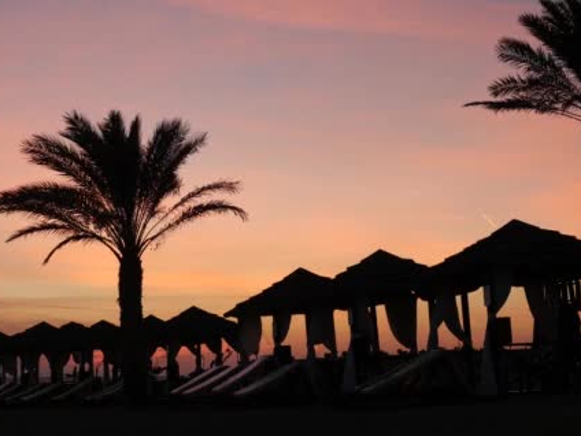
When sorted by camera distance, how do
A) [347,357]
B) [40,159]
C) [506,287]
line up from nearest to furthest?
[506,287] → [347,357] → [40,159]

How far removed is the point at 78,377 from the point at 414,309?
19922mm

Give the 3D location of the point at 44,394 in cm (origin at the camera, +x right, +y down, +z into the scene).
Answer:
(-891, 639, 3476)

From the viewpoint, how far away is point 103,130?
2539 cm

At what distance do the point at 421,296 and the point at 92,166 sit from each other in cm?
993

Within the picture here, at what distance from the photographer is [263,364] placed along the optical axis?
2307cm

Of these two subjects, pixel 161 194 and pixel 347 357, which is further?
pixel 161 194

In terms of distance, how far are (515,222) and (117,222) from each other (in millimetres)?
12371

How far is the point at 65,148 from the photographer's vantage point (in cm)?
2501

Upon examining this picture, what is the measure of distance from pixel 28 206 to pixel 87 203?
1504 mm

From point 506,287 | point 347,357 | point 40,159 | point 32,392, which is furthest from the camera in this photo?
point 32,392

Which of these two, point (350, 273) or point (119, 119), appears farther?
point (119, 119)

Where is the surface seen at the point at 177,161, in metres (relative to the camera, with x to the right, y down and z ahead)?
(-3.06, -1.54, 25.80)

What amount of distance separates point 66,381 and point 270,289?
15946mm

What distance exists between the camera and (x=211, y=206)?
26.7 metres

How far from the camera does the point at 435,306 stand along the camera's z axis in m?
19.3

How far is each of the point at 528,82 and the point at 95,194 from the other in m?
11.7

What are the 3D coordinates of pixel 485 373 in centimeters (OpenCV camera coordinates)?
(349, 278, 1675)

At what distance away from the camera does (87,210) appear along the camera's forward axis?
25314mm

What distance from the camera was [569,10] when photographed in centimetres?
2082

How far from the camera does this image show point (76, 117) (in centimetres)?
2498

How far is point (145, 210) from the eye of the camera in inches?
1025

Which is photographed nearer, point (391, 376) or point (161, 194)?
point (391, 376)
